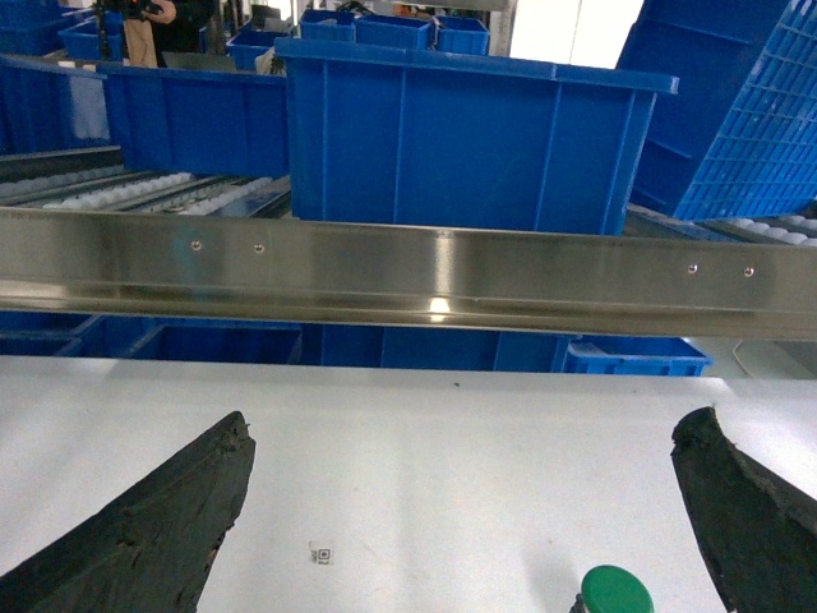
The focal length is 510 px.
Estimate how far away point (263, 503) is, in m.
0.407
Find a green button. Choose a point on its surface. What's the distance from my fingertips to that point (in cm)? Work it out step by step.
Where the fingertips would meet: at (462, 428), depth ≈ 10.1 cm
Green button: at (615, 591), depth ≈ 27.8 cm
Ahead = object depth − fingertip depth = 27.8 − 10.1 = 17.7 cm
Right of the fingertips ≈ 10.0 cm
Down from the fingertips ≈ 13.1 cm
Total distance = √(ahead² + right² + down²) = √(17.7² + 10.0² + 13.1²) = 24.2 cm
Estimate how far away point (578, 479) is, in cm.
45.1
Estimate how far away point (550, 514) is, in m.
0.417
